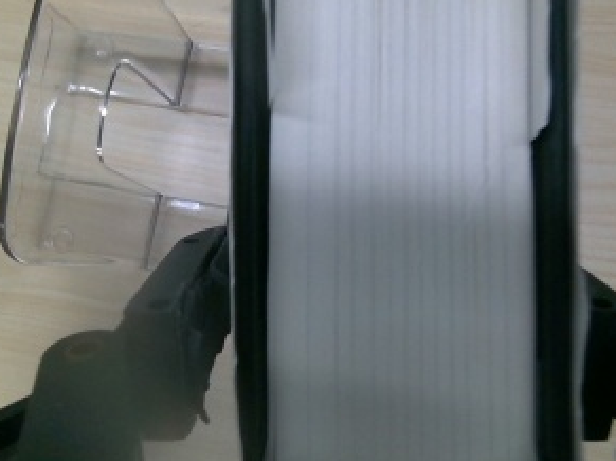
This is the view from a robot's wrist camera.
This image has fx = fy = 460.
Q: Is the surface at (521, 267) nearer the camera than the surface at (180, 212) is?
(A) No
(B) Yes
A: (B)
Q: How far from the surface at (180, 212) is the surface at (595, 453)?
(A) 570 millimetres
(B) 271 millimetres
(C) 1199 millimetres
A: (B)
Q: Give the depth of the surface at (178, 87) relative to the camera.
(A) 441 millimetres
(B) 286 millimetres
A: (B)
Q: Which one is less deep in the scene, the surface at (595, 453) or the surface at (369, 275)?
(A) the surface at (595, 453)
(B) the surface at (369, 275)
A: (B)
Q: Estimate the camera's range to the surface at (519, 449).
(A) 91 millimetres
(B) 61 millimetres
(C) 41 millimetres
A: (B)
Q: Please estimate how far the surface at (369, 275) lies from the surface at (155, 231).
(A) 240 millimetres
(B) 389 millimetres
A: (A)
